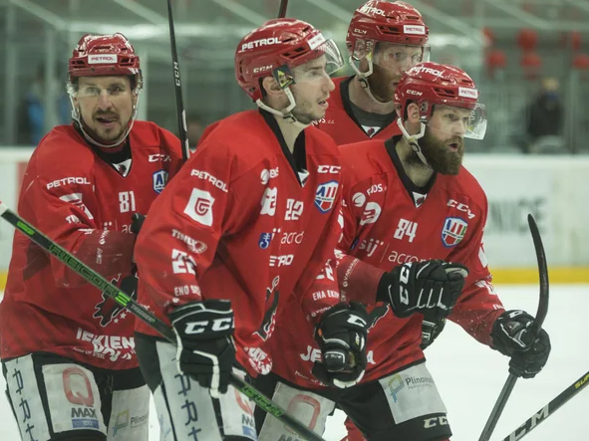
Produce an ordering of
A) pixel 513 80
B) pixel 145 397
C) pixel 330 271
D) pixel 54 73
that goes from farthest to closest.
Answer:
1. pixel 513 80
2. pixel 54 73
3. pixel 145 397
4. pixel 330 271

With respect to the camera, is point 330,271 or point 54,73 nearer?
point 330,271

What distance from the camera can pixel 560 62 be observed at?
2102cm

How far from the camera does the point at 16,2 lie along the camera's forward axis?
17843mm

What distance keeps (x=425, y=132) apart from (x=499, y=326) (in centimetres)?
60

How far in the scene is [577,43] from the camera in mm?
21485

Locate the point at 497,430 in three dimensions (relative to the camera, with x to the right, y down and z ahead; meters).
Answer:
(0.85, 0.88, 8.81)

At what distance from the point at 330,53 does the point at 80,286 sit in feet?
2.99

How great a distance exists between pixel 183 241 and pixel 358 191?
151 cm

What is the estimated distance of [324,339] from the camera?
17.1ft

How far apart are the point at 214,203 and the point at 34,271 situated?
50.9 inches

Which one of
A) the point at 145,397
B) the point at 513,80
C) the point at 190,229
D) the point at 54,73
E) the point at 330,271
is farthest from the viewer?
the point at 513,80

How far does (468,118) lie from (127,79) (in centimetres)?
100

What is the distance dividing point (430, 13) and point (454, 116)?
45.1 feet

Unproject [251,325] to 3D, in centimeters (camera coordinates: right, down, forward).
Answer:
(-10, 25, 505)

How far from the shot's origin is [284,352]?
6.18 meters

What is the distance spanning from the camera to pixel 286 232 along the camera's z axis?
503 cm

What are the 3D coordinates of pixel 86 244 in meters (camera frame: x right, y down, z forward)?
(-0.53, 0.06, 5.39)

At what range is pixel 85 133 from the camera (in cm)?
592

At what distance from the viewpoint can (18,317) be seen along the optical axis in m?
5.87

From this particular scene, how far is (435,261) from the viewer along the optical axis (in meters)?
5.59

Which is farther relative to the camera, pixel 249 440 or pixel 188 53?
pixel 188 53

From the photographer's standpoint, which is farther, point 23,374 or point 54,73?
point 54,73
